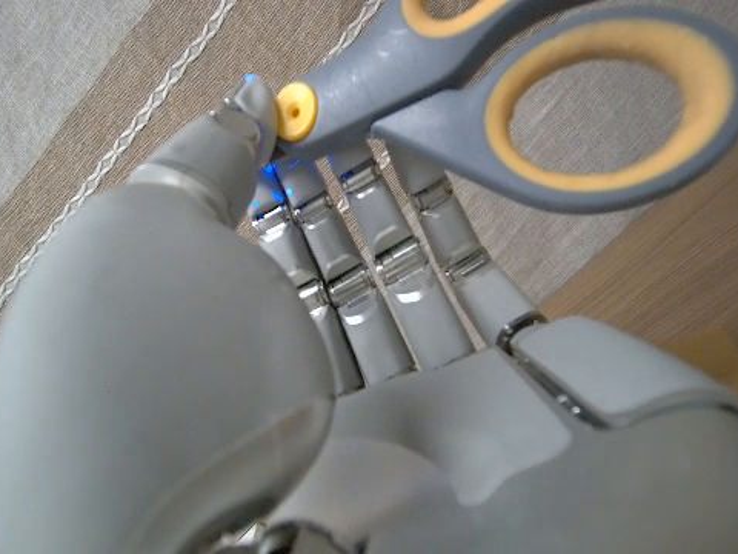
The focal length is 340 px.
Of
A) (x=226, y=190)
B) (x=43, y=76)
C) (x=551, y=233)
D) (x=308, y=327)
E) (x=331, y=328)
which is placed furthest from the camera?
(x=551, y=233)

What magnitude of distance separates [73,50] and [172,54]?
0.098m

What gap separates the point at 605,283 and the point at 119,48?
587mm

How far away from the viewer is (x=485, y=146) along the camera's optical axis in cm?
8.9

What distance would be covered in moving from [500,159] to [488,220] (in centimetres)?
36.8

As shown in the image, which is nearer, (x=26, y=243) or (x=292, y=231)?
(x=292, y=231)

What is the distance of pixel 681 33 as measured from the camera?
0.077m

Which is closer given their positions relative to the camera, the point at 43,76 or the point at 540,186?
the point at 540,186

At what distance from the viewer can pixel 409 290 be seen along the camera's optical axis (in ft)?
0.369

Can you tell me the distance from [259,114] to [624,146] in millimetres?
488

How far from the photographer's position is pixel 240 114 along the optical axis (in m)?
0.096

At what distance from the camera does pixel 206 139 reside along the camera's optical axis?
0.271ft

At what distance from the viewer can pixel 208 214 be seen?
67 millimetres

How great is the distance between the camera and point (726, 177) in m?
0.406

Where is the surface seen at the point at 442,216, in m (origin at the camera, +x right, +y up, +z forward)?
(0.026, 0.020, 0.128)

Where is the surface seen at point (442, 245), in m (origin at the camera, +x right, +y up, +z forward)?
(0.027, 0.011, 0.129)

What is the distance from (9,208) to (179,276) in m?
0.487

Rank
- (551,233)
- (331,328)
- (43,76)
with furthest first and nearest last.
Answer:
1. (551,233)
2. (43,76)
3. (331,328)

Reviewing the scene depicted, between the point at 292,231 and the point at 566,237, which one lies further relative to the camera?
the point at 566,237

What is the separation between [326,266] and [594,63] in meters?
0.449

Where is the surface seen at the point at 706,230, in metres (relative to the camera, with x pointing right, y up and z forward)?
(0.350, 0.044, 0.378)

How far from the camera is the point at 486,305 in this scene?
0.381ft

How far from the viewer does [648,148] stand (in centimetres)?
44.0
